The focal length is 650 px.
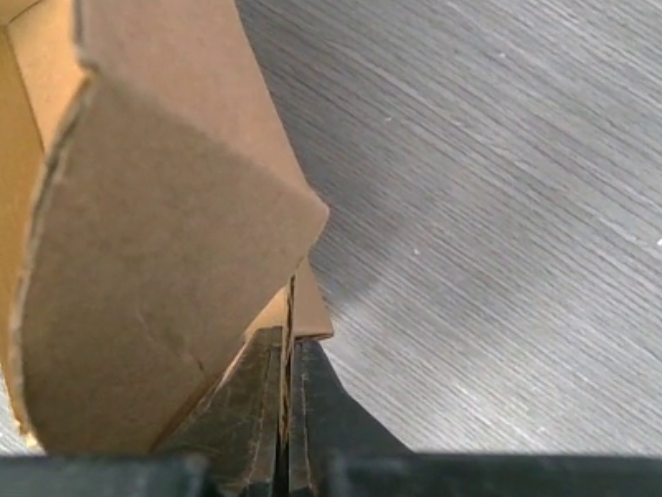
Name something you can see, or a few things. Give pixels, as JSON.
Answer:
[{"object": "box", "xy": [147, 202]}]

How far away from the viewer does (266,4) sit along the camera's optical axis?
264mm

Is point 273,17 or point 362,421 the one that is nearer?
point 362,421

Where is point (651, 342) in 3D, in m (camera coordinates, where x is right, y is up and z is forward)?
(0.121, -0.036, 0.248)

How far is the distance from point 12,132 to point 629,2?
24.1cm

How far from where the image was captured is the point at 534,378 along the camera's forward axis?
0.831 ft

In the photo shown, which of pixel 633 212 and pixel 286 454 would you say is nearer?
pixel 286 454

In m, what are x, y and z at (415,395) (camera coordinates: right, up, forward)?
(0.033, -0.059, 0.259)

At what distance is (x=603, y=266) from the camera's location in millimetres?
250

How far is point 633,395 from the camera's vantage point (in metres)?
0.249

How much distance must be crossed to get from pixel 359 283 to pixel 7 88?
0.162 meters

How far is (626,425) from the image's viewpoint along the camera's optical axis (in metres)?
0.250

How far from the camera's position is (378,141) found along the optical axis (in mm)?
260

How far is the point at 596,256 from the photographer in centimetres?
25.1

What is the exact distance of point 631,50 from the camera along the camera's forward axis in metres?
0.249

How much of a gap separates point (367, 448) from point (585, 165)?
20.0 cm

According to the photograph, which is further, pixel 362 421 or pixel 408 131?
pixel 408 131

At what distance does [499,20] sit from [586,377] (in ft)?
0.463
